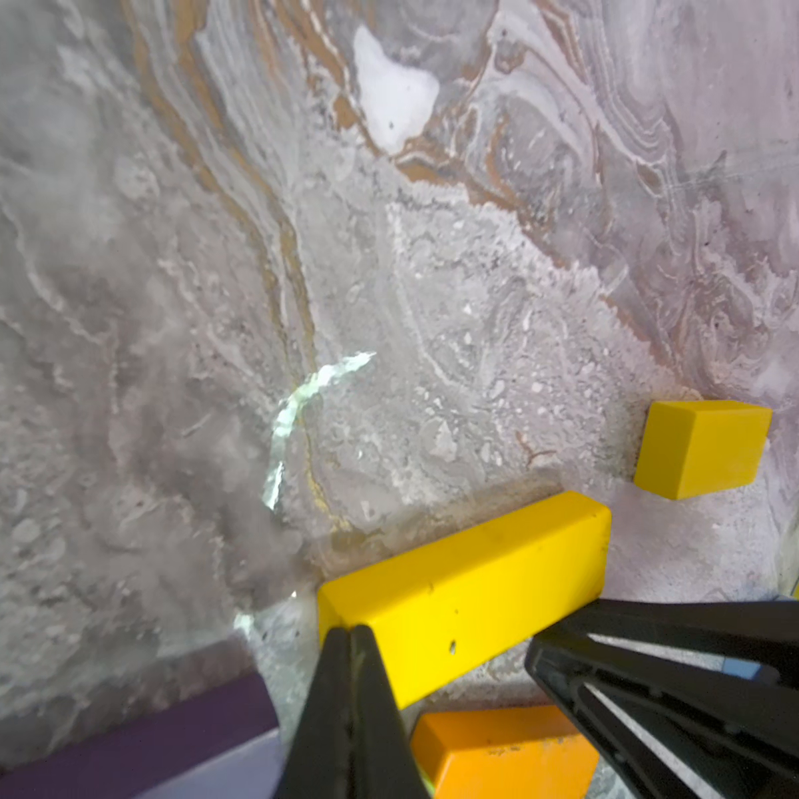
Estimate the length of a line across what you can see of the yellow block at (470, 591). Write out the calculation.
Real size ~ 3.3 cm
Opposite edges: (449, 536), (496, 654)
Apparent size = sqrt((496 - 449)**2 + (654 - 536)**2) = 127 px
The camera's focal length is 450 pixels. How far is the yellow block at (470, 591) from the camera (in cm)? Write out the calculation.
Depth = focal length * real size / apparent size = 450 * 3.3 / 127 = 11.7 cm
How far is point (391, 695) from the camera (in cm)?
7.3
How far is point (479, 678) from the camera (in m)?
0.146
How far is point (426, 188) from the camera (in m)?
0.099
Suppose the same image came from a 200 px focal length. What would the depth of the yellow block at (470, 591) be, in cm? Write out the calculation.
Depth = focal length * real size / apparent size = 200 * 3.3 / 127 = 5.2 cm
